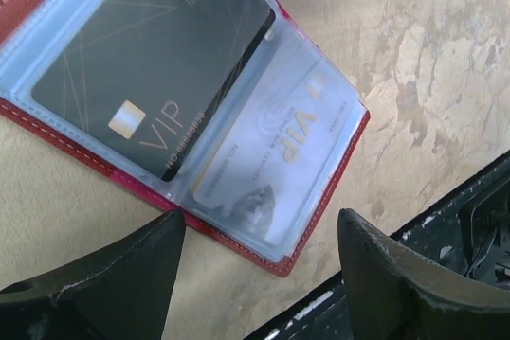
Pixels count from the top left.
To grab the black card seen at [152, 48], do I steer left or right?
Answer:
left
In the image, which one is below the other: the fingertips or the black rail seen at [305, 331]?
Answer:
the black rail seen at [305, 331]
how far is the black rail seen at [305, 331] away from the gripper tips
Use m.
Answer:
0.093
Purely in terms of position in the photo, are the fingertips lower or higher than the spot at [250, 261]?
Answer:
higher
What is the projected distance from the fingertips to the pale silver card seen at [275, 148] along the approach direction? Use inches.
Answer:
1.3
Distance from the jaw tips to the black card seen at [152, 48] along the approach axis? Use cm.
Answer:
3.2
